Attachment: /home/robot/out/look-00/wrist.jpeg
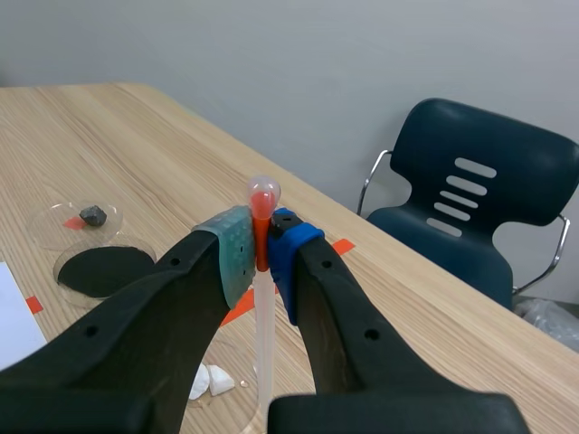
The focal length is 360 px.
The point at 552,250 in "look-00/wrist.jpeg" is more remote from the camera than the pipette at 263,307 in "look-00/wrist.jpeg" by 0.989 meters.
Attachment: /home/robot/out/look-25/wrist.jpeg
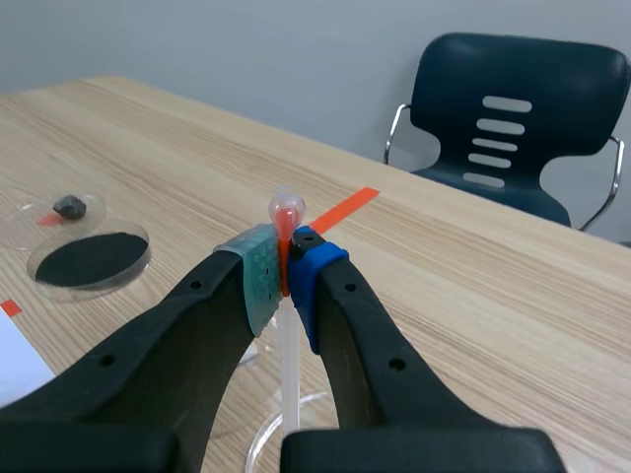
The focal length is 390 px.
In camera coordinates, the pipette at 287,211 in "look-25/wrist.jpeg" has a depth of 0.119 meters.
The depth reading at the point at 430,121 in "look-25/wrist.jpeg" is 0.999 meters.
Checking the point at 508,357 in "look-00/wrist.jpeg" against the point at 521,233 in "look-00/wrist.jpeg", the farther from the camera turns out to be the point at 521,233 in "look-00/wrist.jpeg".
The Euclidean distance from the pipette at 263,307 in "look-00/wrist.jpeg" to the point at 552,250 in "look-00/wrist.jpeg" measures 1.300 meters.
